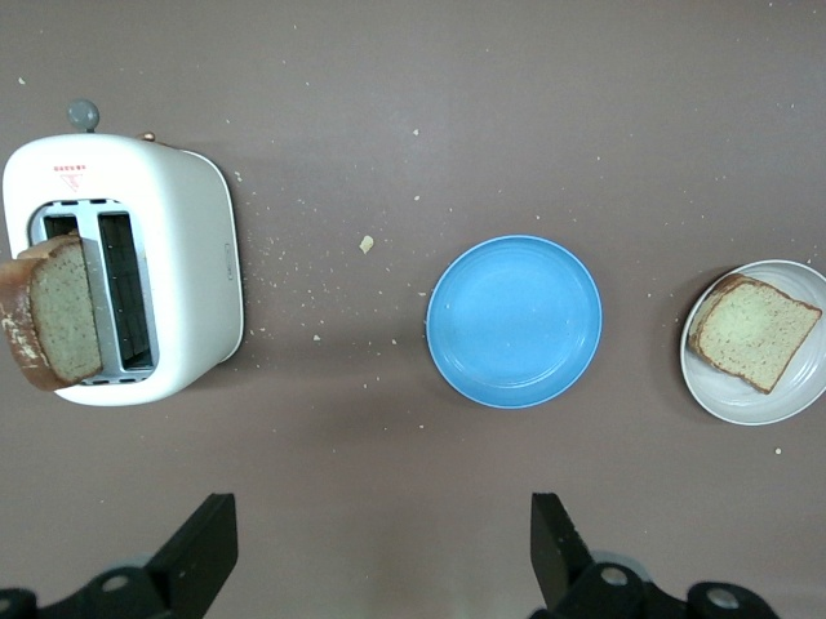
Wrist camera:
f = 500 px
The toaster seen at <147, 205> is located 34 cm from the end effector's fingertips.
To aim directly at the slice seen at <47, 312>, the end effector must shift, in its own camera frame, up.
From the wrist cam's viewpoint, getting the tool on the blue plate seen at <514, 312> means going up.
The lateral offset of the slice seen at <47, 312> from the gripper fingertips is 25 cm left.
From where the picture was taken, the slice seen at <47, 312> is about 35 cm away.
Relative to the gripper, the blue plate is on the right.
